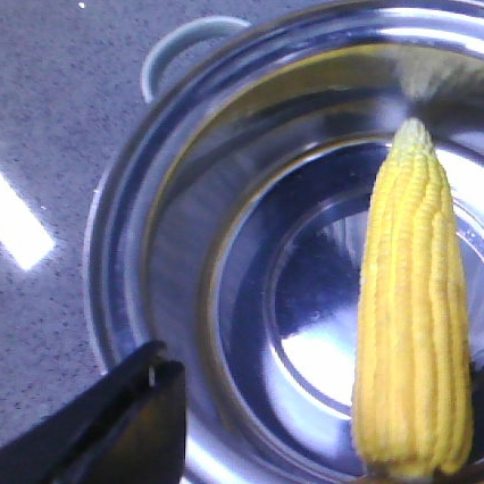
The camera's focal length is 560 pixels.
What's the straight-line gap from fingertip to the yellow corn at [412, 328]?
Approximately 119 millimetres.
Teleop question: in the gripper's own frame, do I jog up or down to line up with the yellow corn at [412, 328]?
Down.
